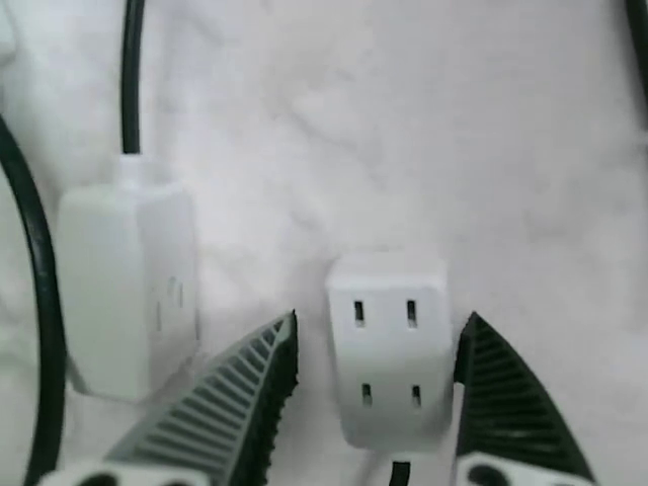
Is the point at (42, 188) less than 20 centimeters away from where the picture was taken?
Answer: Yes.
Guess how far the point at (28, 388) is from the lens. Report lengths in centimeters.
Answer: Maybe 14.4 centimeters.
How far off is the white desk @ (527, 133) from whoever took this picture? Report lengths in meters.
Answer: Looks like 0.107 meters.
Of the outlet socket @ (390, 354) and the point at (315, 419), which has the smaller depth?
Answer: The nearer one is the outlet socket @ (390, 354).
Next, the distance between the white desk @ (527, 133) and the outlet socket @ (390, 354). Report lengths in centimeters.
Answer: It comes to 6.2 centimeters.
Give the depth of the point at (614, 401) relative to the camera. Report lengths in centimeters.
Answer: Roughly 13.0 centimeters.
